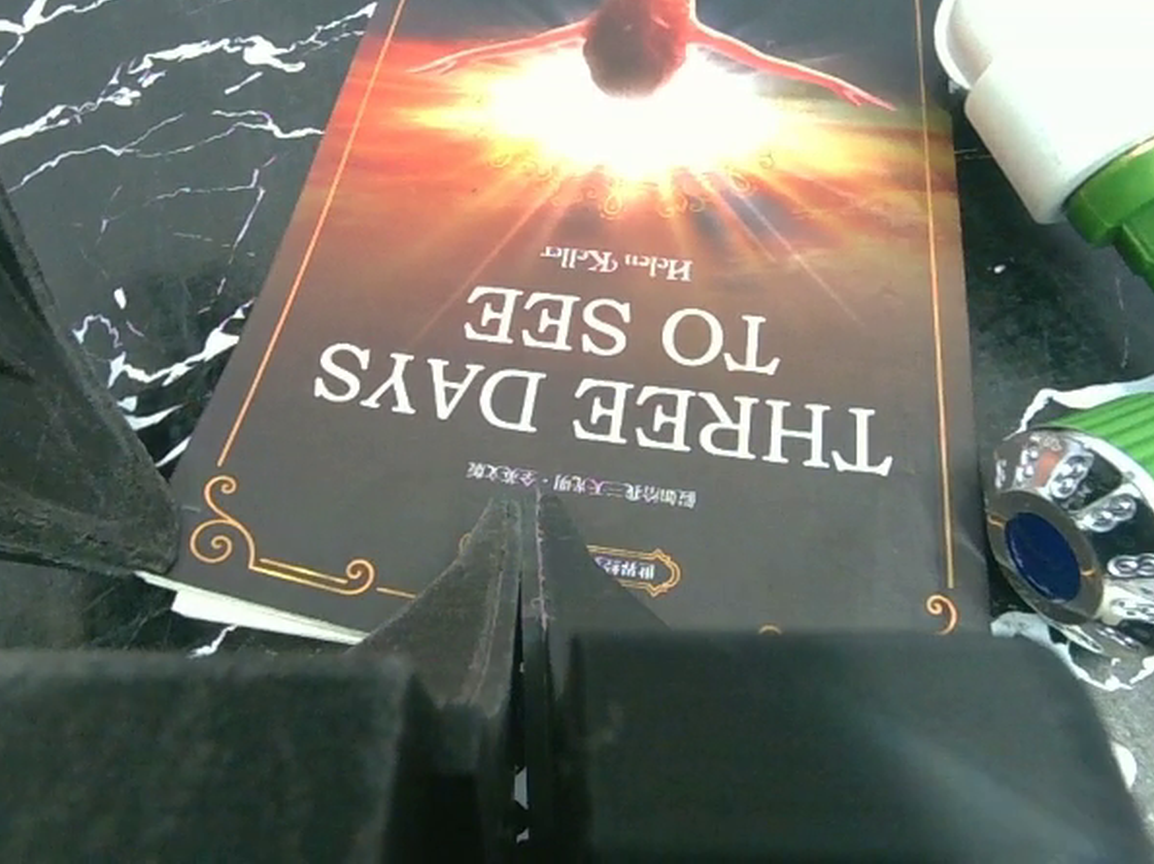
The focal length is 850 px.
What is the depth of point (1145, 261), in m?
0.15
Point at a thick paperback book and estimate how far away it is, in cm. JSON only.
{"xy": [610, 299], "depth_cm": 17.8}
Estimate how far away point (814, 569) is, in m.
0.15
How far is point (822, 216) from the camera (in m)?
0.19
